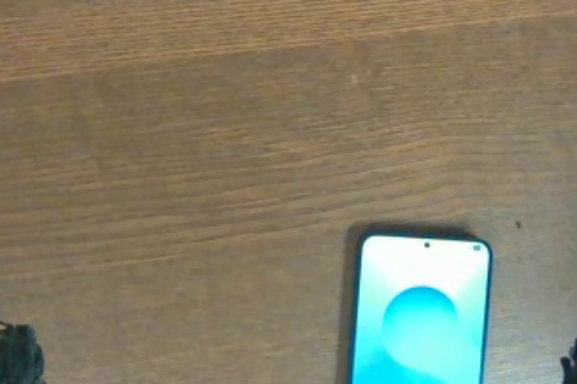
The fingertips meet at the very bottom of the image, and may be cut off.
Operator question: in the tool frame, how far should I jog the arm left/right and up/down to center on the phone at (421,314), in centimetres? Shift 6 centimetres right and 14 centimetres down.
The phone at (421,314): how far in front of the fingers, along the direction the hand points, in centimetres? Around 18 centimetres forward.
